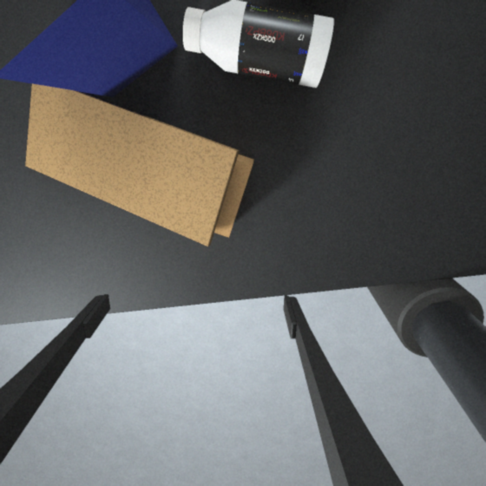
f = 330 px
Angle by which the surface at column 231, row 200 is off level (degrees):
0
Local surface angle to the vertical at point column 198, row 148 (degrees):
75
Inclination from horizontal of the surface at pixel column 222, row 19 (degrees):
32
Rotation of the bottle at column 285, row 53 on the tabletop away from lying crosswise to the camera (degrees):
10
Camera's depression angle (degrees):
70
